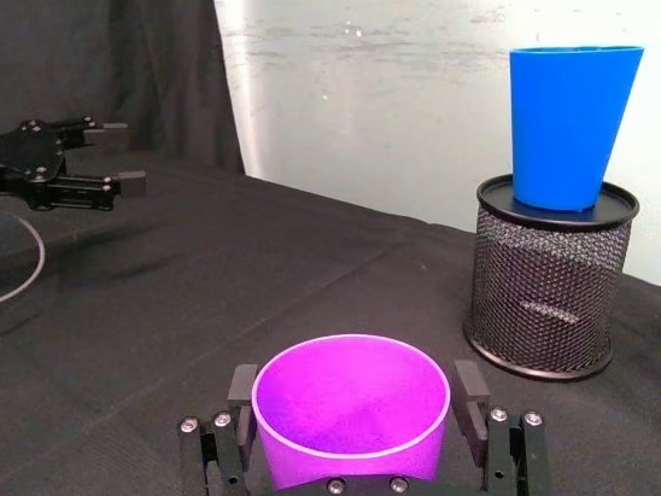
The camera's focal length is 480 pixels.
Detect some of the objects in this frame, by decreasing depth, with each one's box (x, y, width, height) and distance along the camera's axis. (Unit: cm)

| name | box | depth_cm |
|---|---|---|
| black mesh pencil holder | [464, 175, 175, 205] | 24.9 |
| blue cup | [510, 46, 133, 165] | 22.8 |

